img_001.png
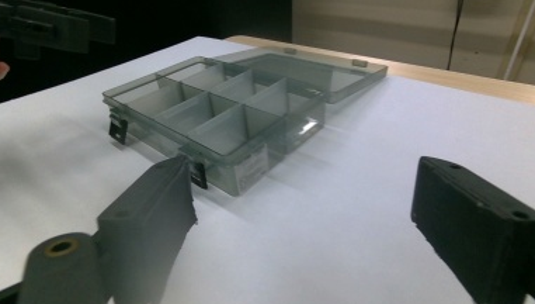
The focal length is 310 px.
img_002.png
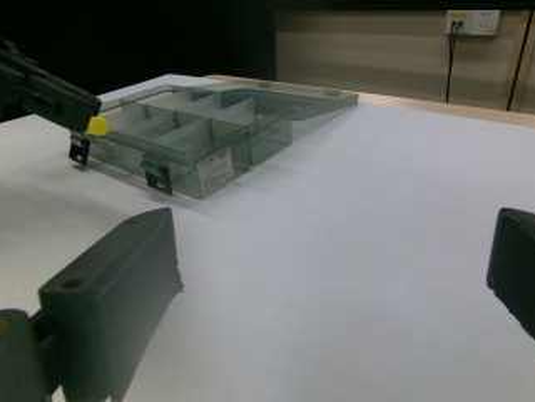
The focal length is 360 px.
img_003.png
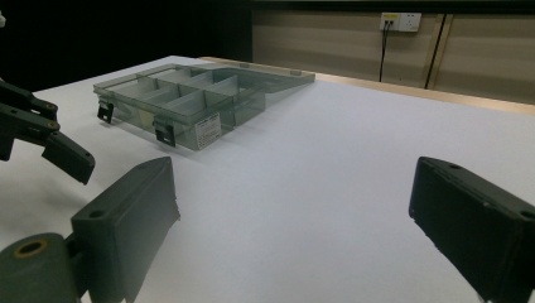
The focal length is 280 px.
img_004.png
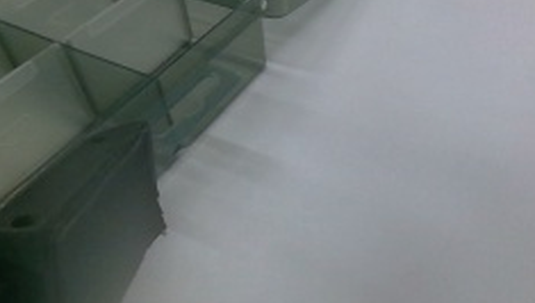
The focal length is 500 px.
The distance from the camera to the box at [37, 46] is 20 centimeters.
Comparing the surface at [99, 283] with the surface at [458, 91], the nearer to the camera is the surface at [99, 283].
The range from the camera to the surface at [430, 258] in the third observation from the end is 20 centimeters.
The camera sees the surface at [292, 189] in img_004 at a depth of 18 centimeters.
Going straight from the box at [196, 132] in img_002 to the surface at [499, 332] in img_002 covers 27 centimeters.
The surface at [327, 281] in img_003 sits 16 centimeters from the camera.
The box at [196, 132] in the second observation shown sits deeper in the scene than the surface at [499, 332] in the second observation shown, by 17 centimeters.
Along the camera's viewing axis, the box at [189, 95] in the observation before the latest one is 32 centimeters out.
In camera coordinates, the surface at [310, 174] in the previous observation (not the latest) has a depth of 24 centimeters.
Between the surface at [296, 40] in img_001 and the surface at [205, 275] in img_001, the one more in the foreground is the surface at [205, 275] in img_001.
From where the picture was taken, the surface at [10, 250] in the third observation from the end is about 26 centimeters away.
